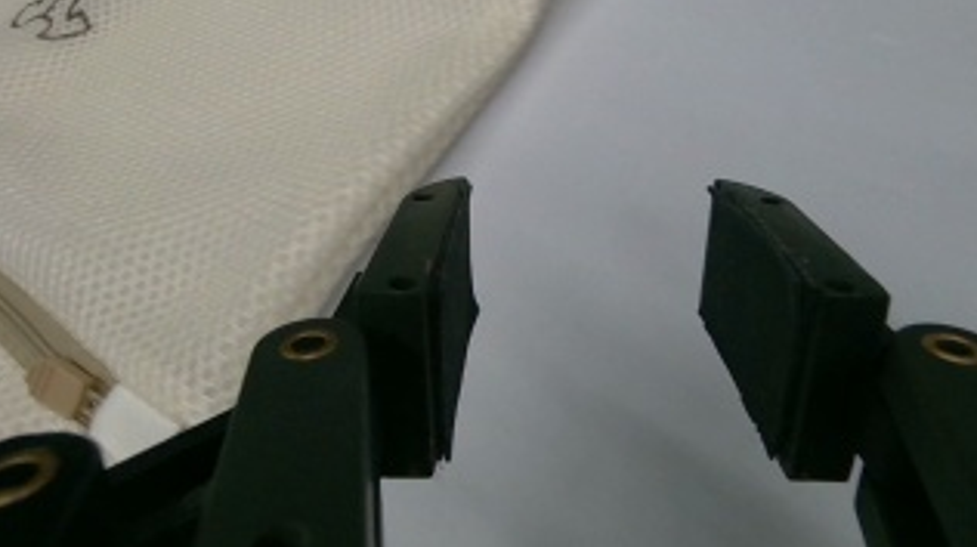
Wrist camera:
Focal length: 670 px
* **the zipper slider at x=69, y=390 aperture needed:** 1.2 cm
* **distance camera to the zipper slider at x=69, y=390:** 16.2 cm
